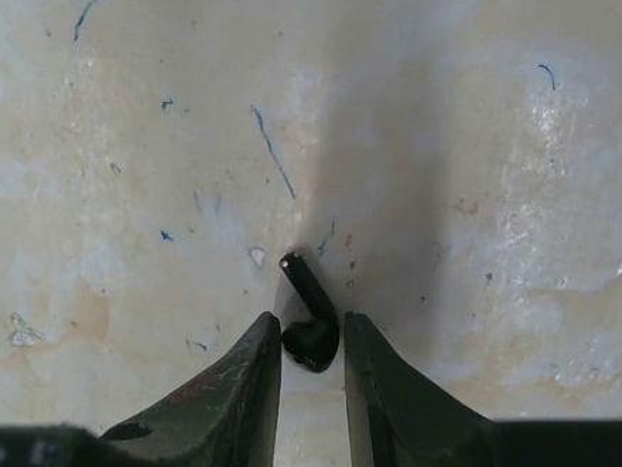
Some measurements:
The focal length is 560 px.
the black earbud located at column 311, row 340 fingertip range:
0.6 cm
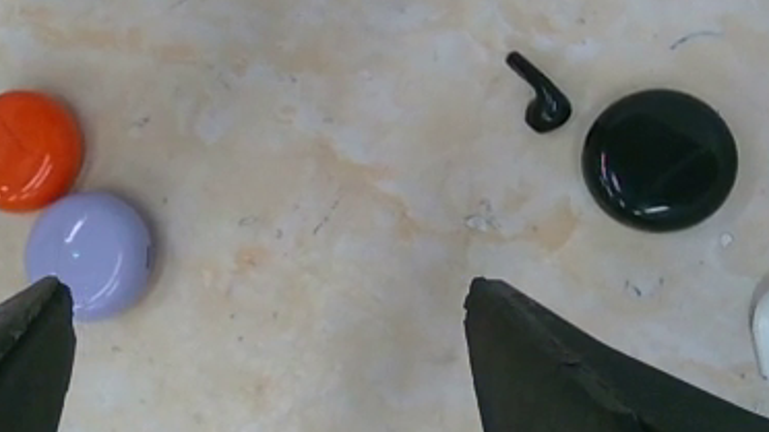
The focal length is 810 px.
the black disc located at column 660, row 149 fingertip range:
17.6 cm
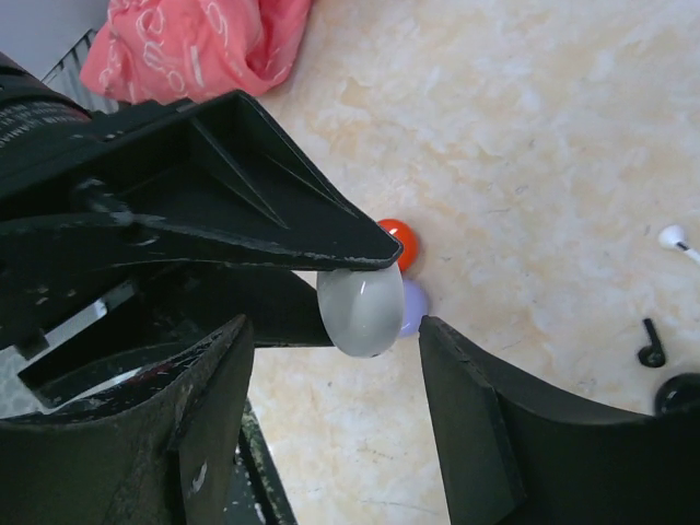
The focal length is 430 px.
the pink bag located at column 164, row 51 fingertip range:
43.0 cm
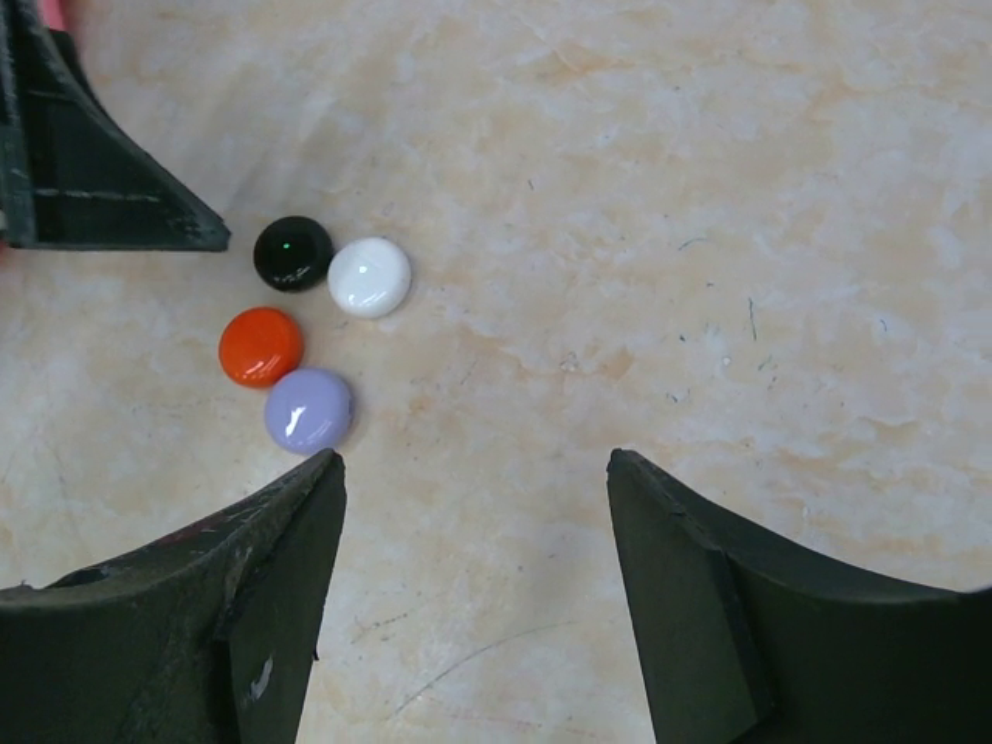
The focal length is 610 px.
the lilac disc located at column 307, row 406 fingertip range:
20.7 cm
